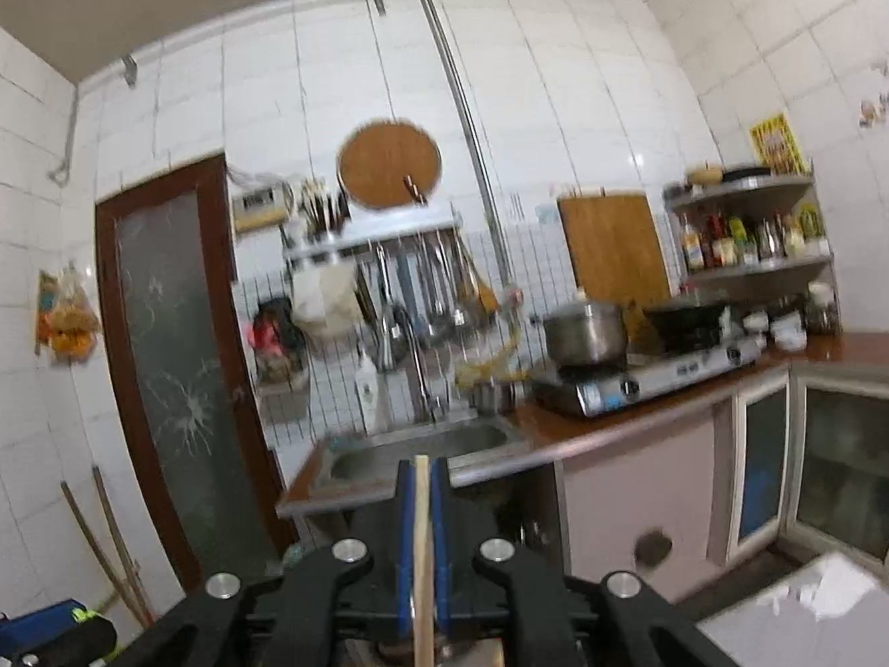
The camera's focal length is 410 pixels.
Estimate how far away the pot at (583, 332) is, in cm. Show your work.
Physical span ≈ 18.0 cm
Opposite edges: (579, 299), (589, 365)
Span in pixels = sqrt((589 - 579)^2 + (365 - 299)^2) = 67 px
Depth = focal length * physical span / span in pixels = 410 * 18.0 / 67 = 110.1 cm
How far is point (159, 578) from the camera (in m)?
1.37
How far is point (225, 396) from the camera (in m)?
1.37
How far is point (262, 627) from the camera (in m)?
0.06
